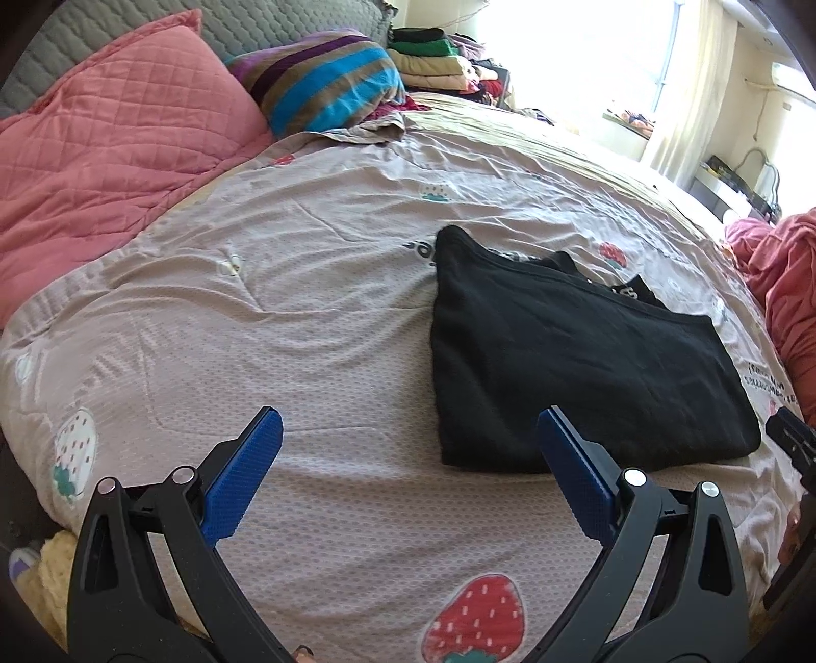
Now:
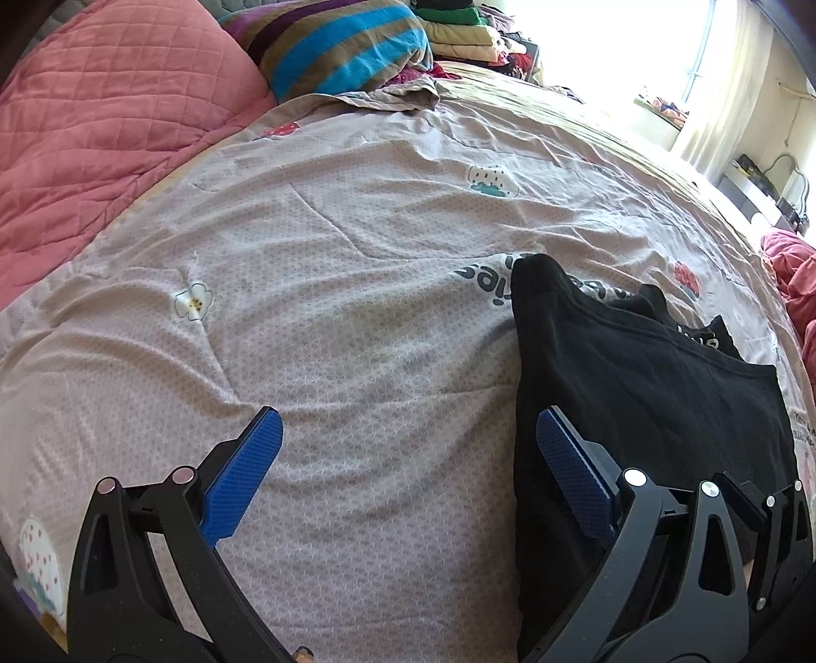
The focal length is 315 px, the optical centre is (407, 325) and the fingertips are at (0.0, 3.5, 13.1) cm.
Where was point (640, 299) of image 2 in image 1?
[546, 259]
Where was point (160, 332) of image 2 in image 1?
[210, 282]
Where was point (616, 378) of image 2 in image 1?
[507, 296]
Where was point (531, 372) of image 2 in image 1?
[441, 291]
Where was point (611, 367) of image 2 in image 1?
[504, 290]
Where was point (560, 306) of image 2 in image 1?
[463, 253]
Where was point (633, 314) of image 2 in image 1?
[535, 265]
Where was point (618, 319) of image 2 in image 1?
[518, 267]
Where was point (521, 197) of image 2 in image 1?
[459, 201]
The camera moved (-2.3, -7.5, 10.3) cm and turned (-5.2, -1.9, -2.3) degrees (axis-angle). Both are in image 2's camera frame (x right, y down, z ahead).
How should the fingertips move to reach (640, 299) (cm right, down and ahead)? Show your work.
Same point in image 1: (546, 259)
Lens distortion: too large to triangulate
Depth ~ 20.8 cm
Right of the camera ~ 19.3 cm
Down from the camera ~ -2.2 cm
Offset = (right, down, depth) - fingertips = (19.3, -2.2, 20.8) - (0.0, 3.5, 13.1) = (19.3, -5.7, 7.7) cm
Between the fingers? no
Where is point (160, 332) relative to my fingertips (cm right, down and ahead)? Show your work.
Same point in image 1: (210, 282)
Lens distortion: too large to triangulate
Depth ~ 14.9 cm
Right of the camera ~ -15.1 cm
Down from the camera ~ 0.4 cm
Offset = (right, down, depth) - fingertips = (-15.1, 0.4, 14.9) - (0.0, 3.5, 13.1) = (-15.1, -3.1, 1.8) cm
Between the fingers? no
